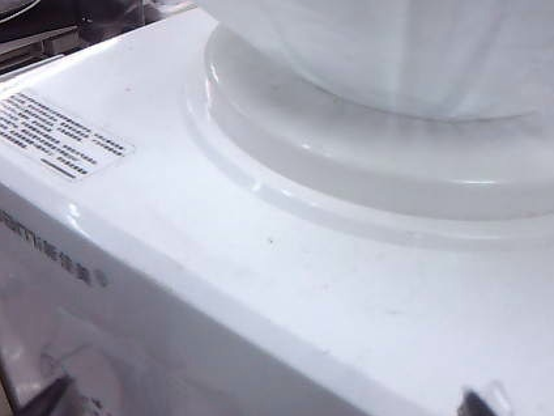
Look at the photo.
the depth at point (178, 71) in centimeters? Round it. -> 28
which of point (64, 236) and point (329, 291) does the camera see from farther away -> point (64, 236)
point (366, 30) vs point (340, 258), which is further away -> point (340, 258)
Estimate the camera's range to point (280, 335). Answer in centimeters. Round it. -> 17
Measure the straight-line distance from point (340, 258) to point (280, 335). Answer in centimeters. Round it. -> 3
